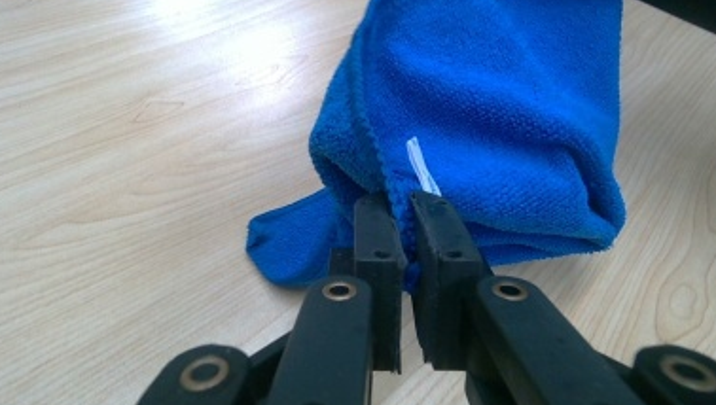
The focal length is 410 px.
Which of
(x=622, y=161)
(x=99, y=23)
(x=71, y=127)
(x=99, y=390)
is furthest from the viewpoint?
(x=99, y=23)

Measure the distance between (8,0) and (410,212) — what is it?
0.369 metres

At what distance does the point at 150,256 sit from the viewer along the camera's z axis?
0.190 m

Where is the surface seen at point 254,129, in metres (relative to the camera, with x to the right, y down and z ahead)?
(-0.063, -0.045, 0.251)

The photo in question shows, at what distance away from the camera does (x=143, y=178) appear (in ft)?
0.713

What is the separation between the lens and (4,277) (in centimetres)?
17.6

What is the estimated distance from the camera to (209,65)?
0.285 metres

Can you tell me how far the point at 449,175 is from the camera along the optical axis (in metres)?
0.135

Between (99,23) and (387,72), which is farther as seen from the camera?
(99,23)

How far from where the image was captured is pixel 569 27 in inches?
8.16

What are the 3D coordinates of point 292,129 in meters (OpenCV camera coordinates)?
(-0.041, -0.045, 0.255)

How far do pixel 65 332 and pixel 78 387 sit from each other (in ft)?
0.080

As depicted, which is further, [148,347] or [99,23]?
[99,23]

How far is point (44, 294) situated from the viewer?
0.173m

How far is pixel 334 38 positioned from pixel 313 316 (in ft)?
0.985

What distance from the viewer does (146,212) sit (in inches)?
8.05

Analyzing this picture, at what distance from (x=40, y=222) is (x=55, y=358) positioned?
7.1 centimetres
